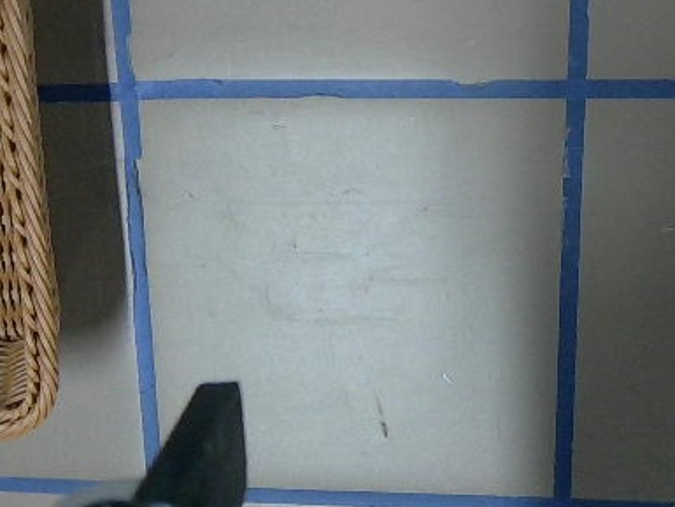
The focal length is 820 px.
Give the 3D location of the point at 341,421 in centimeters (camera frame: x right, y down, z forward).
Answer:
(0.3, 9.6, 48.0)

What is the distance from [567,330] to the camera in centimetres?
44.2

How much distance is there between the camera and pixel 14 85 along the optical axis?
1.315 feet

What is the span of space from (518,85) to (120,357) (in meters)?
0.273

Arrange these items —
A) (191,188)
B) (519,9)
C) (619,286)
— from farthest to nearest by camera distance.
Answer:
(191,188), (619,286), (519,9)

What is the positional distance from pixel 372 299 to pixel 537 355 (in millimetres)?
96

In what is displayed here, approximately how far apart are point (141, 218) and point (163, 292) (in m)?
0.044

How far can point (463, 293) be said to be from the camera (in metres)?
0.447

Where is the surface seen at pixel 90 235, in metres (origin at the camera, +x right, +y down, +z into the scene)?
(-0.137, -0.010, 0.477)

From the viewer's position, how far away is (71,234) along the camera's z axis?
1.571 ft

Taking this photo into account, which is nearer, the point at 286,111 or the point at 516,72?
the point at 516,72

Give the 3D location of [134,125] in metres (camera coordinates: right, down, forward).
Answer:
(-0.109, -0.070, 0.456)

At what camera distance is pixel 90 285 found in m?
0.485

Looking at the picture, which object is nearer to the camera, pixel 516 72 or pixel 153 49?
pixel 516 72

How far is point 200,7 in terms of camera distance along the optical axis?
0.432 metres

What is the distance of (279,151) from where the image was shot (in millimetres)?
445

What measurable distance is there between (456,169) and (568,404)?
14.7cm

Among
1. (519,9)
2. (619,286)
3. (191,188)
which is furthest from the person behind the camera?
(191,188)

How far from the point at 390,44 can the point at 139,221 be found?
0.560ft

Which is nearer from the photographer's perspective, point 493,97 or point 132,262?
point 493,97

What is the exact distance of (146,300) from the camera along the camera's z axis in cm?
48.1

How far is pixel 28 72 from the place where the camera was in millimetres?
411

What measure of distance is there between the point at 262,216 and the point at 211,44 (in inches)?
3.76
